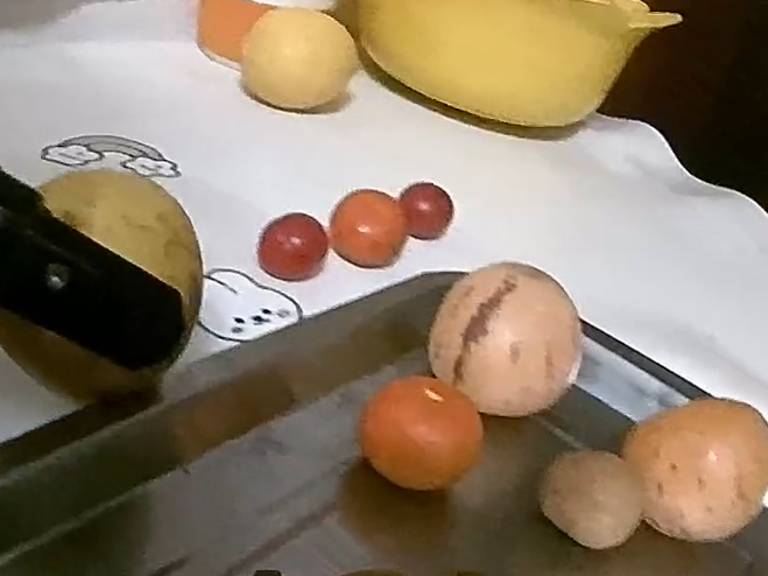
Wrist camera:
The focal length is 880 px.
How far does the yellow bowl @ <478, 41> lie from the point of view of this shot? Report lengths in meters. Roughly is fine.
The yellow bowl @ <478, 41> sits about 0.46m away.
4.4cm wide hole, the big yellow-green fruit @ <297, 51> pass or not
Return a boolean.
False
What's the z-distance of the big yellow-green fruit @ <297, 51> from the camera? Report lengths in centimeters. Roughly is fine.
42cm.
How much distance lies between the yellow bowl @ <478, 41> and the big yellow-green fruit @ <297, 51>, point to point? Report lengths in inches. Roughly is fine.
4in or so.
